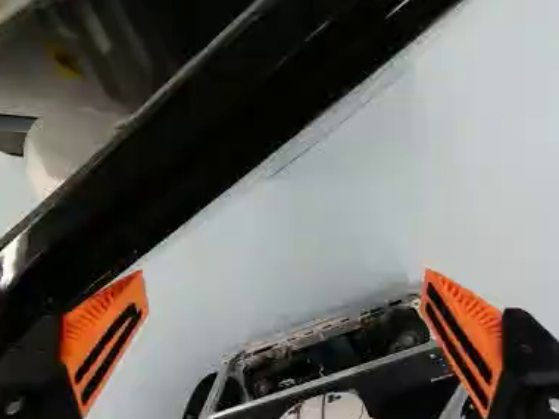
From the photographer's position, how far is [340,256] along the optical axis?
94.1 centimetres

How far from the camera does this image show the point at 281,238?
0.951 metres

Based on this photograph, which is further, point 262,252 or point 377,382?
point 262,252

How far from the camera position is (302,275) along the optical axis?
96.2 centimetres

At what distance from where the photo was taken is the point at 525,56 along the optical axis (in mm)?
805

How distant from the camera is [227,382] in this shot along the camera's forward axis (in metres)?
0.867

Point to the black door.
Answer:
[193,130]

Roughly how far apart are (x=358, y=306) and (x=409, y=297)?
0.447 ft

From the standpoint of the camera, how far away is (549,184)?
0.851 meters

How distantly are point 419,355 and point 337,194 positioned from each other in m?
0.421

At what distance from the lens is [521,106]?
2.709 feet

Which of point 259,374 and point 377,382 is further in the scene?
point 259,374

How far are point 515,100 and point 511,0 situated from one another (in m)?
0.225

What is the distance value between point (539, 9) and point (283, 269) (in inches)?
34.27

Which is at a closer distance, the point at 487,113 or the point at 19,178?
the point at 487,113

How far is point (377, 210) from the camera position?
908 mm

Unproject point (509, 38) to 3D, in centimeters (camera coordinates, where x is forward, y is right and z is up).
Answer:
(80.2, 53.5, 39.6)

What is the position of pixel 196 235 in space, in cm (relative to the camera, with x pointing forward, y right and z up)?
(98.4, -23.0, -7.4)
